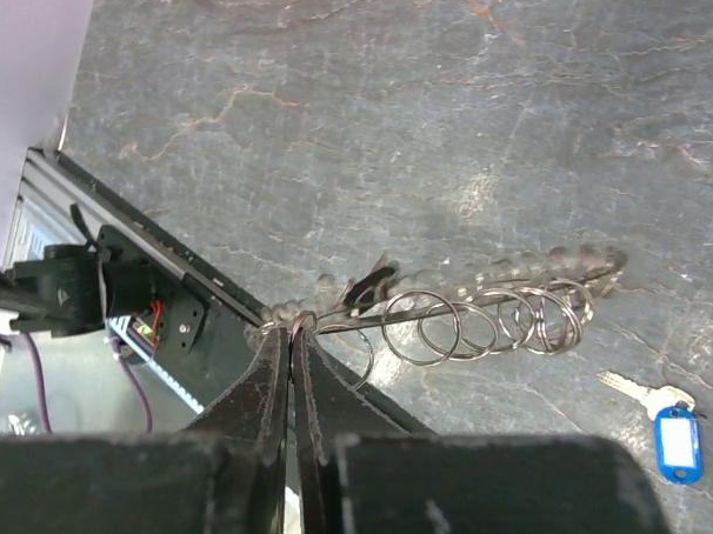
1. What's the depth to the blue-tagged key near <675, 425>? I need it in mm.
312 millimetres
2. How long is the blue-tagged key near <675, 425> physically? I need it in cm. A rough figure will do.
5 centimetres
